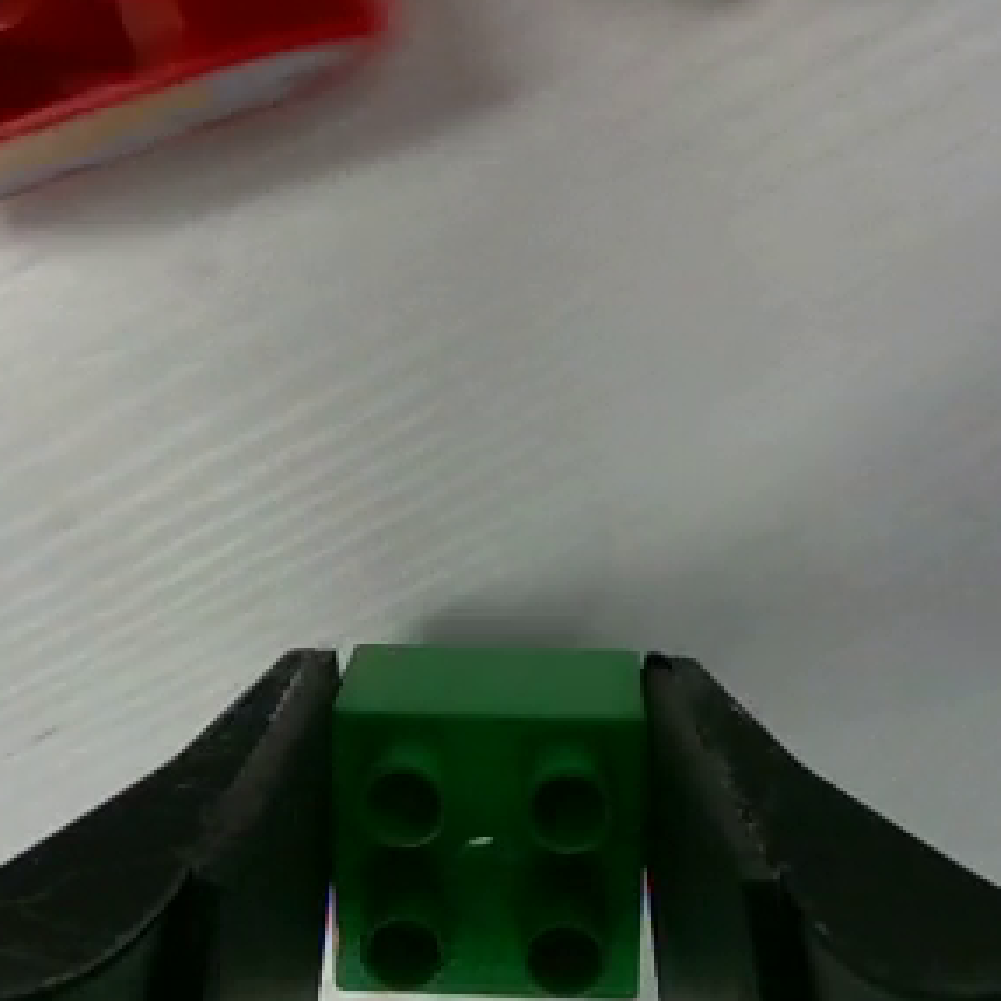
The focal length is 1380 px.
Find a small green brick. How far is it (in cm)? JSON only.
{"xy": [491, 869], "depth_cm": 13.8}
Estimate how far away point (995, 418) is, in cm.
15.7
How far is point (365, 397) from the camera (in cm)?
16.2
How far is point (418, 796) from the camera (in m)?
0.137
